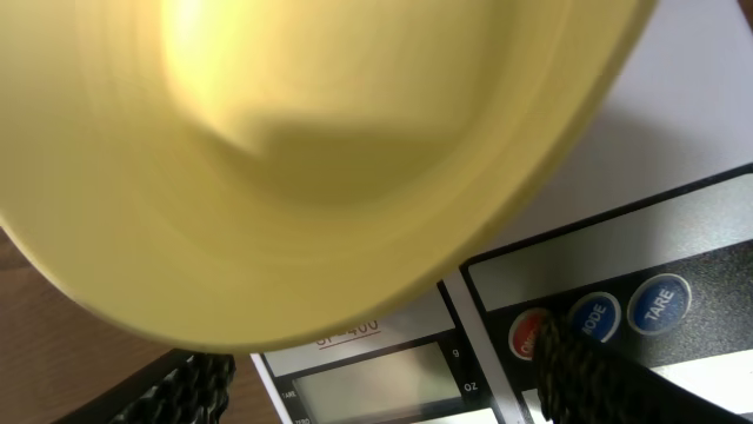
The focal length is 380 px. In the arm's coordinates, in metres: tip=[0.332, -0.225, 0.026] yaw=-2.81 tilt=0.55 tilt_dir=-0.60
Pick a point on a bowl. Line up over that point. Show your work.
Bowl: pixel (305, 165)
Where the gripper would land: (393, 330)
Offset right in the picture: about -0.019 m
Offset up in the picture: about 0.046 m
Picture right, in the arm's axes = (cos(yaw), sin(yaw)) = (cos(-2.81), sin(-2.81)) = (-0.946, -0.326)
Picture up, in the arm's axes = (-sin(yaw), cos(yaw)) = (0.326, -0.946)
Move = offset right * picture right + offset up * picture up = -0.019 * (-0.946, -0.326) + 0.046 * (0.326, -0.946) = (0.033, -0.037) m
Target = tip + move = (0.332, -0.225) + (0.033, -0.037) = (0.365, -0.262) m
Length of the move = sqrt(0.033^2 + (-0.037)^2) = 0.050 m
Lined up to begin with (within 0.02 m)? 0.050 >= 0.02, so no
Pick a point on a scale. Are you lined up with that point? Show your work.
Scale: pixel (694, 130)
Where the gripper would land: (393, 330)
Offset right in the picture: about 0.068 m
Offset up in the picture: about 0.052 m
Picture right, in the arm's axes = (cos(yaw), sin(yaw)) = (cos(-2.81), sin(-2.81)) = (-0.946, -0.326)
Picture up, in the arm's axes = (-sin(yaw), cos(yaw)) = (0.326, -0.946)
Move = offset right * picture right + offset up * picture up = 0.068 * (-0.946, -0.326) + 0.052 * (0.326, -0.946) = (-0.047, -0.071) m
Target = tip + move = (0.332, -0.225) + (-0.047, -0.071) = (0.285, -0.296) m
Length of the move = sqrt((-0.047)^2 + (-0.071)^2) = 0.085 m
Lined up (within 0.02 m)? 0.085 >= 0.02, so no
